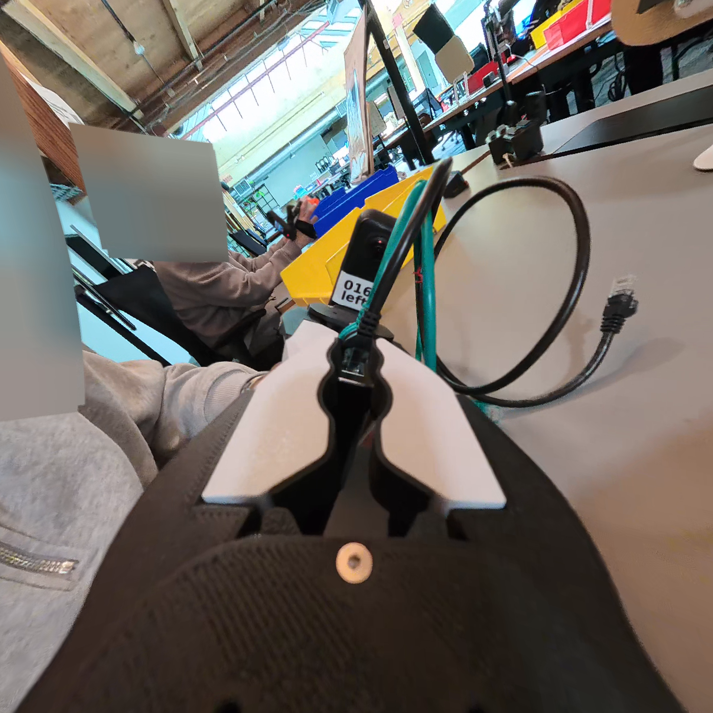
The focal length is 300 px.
[INFO] the yellow bin at (328, 266) camera range (cm): 45.2
[INFO] depth to the grey table at (578, 463) (cm): 17.3
[INFO] far object the surface at (543, 641) vs the surface at (68, 451): surface at (68, 451)
